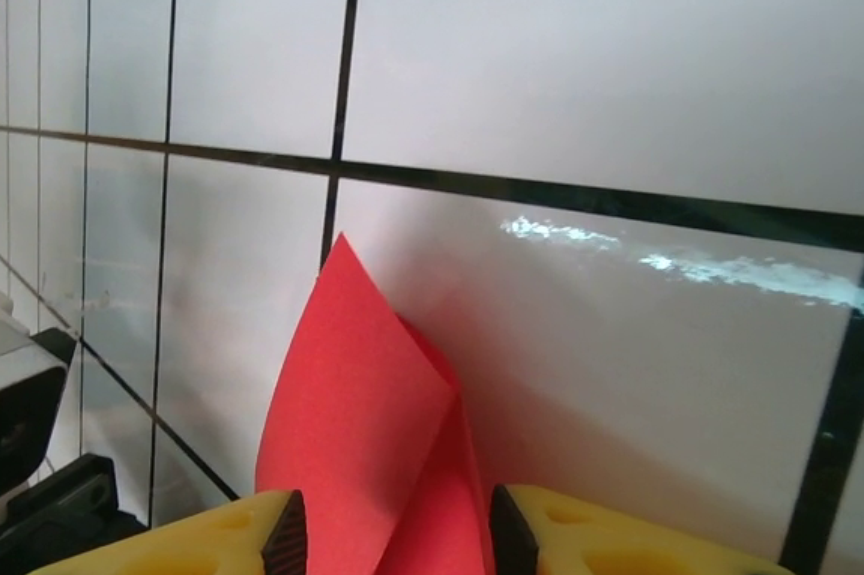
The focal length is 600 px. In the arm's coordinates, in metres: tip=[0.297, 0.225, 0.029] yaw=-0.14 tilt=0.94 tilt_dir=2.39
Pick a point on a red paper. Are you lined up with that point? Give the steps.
Red paper: at (367, 433)
Where the gripper would land, going straight down: (449, 503)
Offset right in the picture ≈ -0.017 m
Offset up in the picture ≈ 0.011 m
Picture right, in the arm's axes = (cos(yaw), sin(yaw)) = (cos(-0.14), sin(-0.14)) = (0.990, -0.140)
Picture up, in the arm's axes = (-sin(yaw), cos(yaw)) = (0.140, 0.990)
Move = offset right × picture right + offset up × picture up = -0.017 × (0.990, -0.140) + 0.011 × (0.140, 0.990) = (-0.015, 0.013) m
Target = tip + move = (0.297, 0.225) + (-0.015, 0.013) = (0.282, 0.238) m
Length of the move = √((-0.015)² + 0.013²) = 0.01985 m
Lined up (within 0.02 m)? 0.01985 < 0.02, so yes
